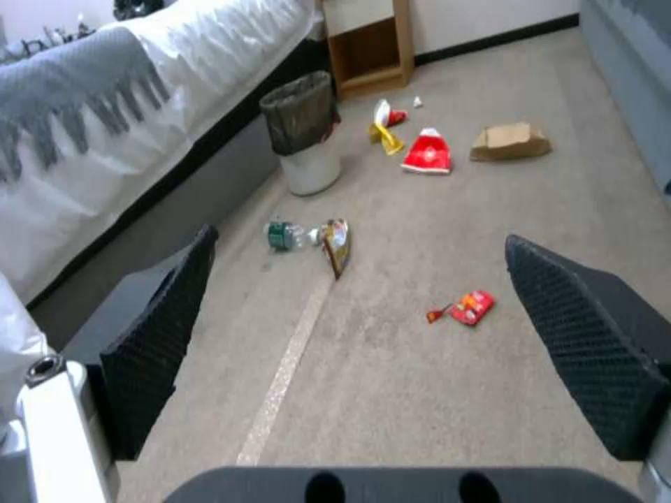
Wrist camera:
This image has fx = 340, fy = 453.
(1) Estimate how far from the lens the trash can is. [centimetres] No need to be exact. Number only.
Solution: 106
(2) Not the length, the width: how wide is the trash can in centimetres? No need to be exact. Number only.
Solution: 21
